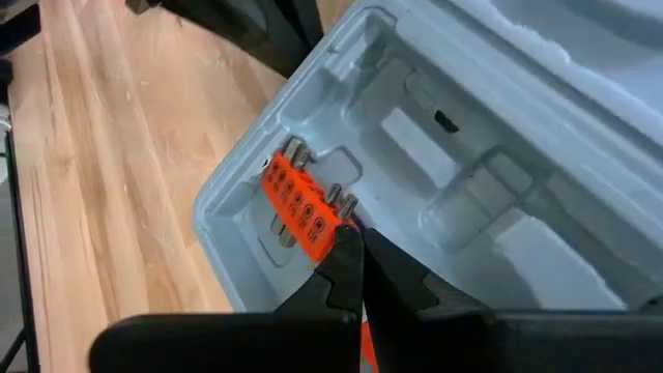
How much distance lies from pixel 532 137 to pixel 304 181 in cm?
7.5

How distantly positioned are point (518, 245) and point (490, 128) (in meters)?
0.036

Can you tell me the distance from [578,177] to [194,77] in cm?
19.6

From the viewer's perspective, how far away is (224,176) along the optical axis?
0.469 feet

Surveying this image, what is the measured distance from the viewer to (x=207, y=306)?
17.2cm

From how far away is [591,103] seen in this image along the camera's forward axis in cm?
8.5

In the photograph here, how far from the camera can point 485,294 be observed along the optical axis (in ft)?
0.340

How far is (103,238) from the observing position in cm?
23.0

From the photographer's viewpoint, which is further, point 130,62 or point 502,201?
point 130,62

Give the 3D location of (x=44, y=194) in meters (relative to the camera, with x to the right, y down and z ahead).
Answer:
(-0.247, 0.006, 0.285)

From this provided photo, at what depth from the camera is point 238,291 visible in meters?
0.135

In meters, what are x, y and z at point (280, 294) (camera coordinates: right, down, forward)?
(-0.022, 0.045, 0.141)

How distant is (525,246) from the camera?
0.093 meters

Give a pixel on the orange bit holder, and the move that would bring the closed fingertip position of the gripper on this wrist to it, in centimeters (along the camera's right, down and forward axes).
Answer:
[301, 208], offset (-2.1, -1.1, 1.2)

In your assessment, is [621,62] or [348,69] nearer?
[621,62]

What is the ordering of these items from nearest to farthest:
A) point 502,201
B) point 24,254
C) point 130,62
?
point 502,201, point 130,62, point 24,254

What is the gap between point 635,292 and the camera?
0.270ft

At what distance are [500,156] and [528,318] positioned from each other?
3.23 inches
